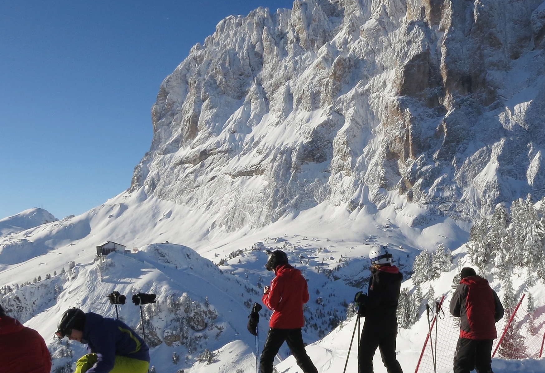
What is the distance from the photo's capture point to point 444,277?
122ft

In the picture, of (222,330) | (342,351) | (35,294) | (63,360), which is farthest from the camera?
(35,294)

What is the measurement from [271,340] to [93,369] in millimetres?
2061

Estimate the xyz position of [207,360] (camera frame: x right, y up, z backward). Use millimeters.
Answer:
(-5511, -15600, -41062)

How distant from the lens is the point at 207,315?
50.6 meters

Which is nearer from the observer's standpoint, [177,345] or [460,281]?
[460,281]

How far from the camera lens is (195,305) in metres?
51.2

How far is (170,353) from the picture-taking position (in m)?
45.5

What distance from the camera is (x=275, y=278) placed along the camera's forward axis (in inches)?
234

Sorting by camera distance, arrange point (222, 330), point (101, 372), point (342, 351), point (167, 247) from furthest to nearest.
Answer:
1. point (167, 247)
2. point (222, 330)
3. point (342, 351)
4. point (101, 372)

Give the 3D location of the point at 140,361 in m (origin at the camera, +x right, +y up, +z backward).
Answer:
(-1.50, -2.06, -5.47)

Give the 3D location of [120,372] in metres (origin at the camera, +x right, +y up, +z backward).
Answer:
(-1.68, -2.13, -5.36)

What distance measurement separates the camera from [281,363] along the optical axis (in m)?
30.0

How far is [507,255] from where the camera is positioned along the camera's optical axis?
3263cm

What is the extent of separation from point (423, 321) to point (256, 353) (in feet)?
91.5

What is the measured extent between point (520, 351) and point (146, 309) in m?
37.7

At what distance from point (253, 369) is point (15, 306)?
33356 millimetres

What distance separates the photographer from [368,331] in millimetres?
5451

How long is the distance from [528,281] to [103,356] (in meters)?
29.2

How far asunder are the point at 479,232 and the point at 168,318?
1289 inches

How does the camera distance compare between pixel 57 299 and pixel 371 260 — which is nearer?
pixel 371 260

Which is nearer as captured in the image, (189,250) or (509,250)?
(509,250)

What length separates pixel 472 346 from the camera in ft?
18.2
